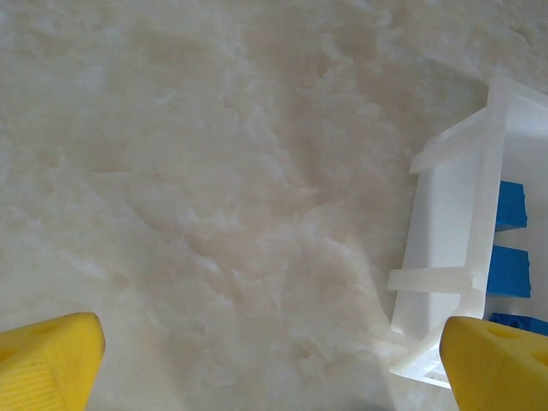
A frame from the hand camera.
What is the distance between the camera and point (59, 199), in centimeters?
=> 20.3 cm.
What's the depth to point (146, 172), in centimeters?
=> 21.9 cm.
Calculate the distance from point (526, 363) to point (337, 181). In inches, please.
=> 7.4 in.
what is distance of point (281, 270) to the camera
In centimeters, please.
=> 22.5 cm.
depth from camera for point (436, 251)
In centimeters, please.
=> 20.9 cm.
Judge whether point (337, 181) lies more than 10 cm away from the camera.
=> Yes.
